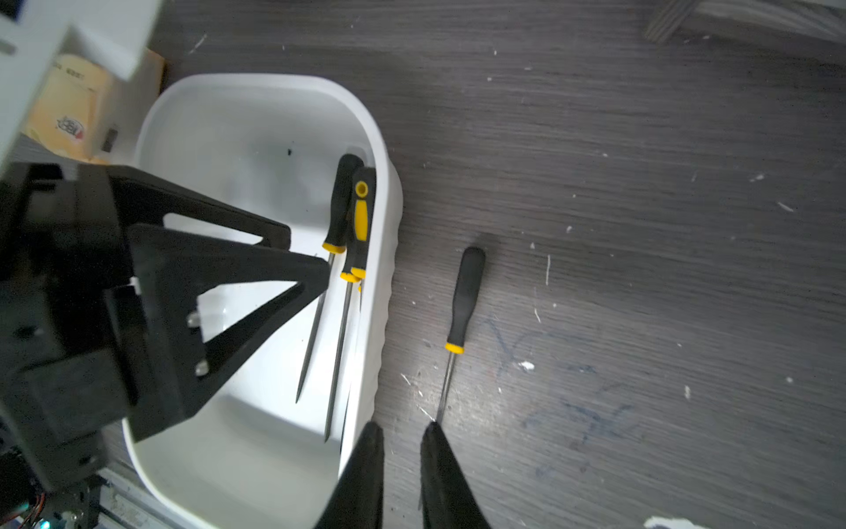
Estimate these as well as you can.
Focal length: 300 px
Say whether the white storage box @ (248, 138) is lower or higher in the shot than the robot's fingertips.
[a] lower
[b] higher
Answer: [b]
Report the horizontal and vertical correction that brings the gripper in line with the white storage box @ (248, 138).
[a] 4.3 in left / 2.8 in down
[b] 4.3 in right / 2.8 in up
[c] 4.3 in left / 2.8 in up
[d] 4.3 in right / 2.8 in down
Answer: [c]
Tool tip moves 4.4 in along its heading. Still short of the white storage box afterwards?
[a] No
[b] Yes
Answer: [b]
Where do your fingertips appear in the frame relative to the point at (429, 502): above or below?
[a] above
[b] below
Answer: [a]
